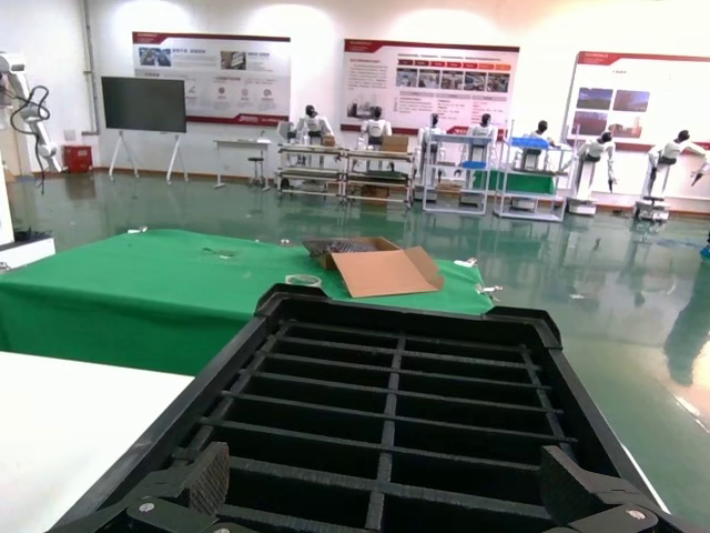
> is pixel (x=50, y=72) more distant from the lens than pixel (x=275, y=221)
Return a boolean.
true
> Point to an open cardboard box, then give the depth in m.
(x=376, y=269), 1.2 m
